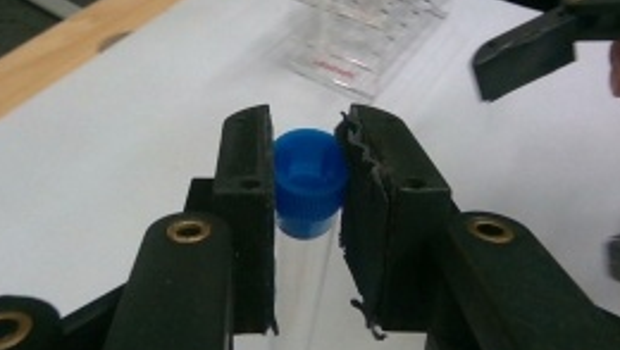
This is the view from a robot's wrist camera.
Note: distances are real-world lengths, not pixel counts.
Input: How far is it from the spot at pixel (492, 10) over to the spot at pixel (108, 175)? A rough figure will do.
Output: roughly 39 cm
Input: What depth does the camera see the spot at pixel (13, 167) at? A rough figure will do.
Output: Looks like 35 cm.
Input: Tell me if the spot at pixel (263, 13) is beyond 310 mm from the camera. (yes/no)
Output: Yes
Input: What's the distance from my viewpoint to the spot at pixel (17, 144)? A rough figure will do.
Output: I'd estimate 36 cm.
